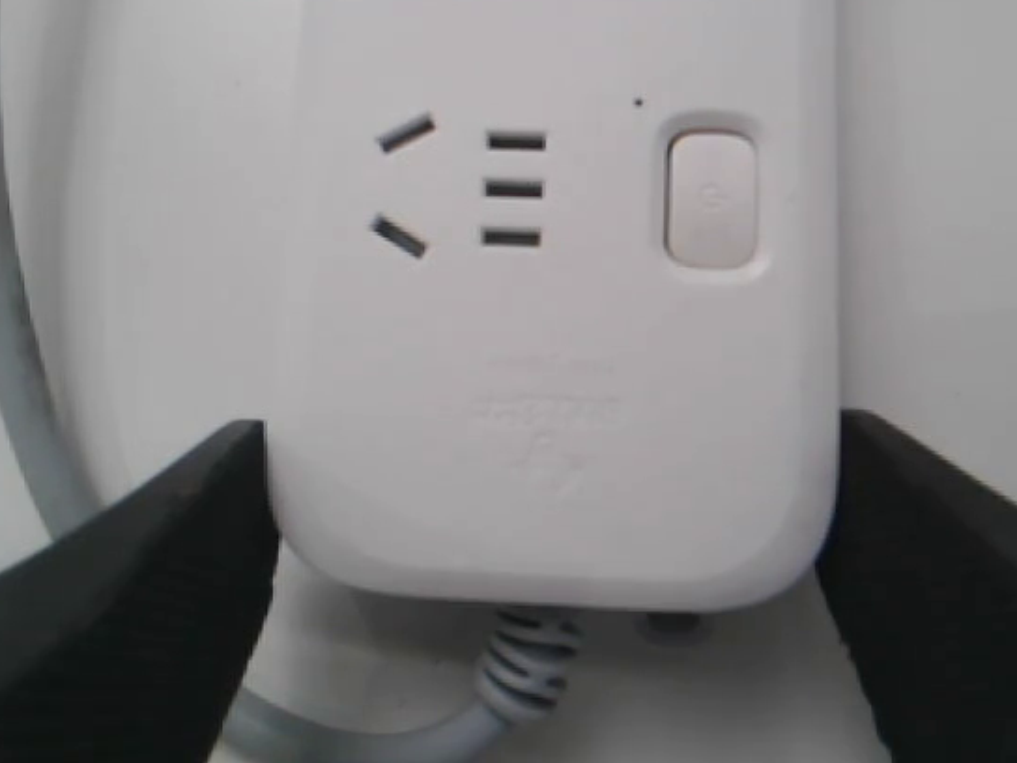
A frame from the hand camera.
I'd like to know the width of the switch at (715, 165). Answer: 1.1 centimetres
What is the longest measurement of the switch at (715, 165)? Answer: 1.7 centimetres
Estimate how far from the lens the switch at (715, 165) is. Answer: 11.4 centimetres
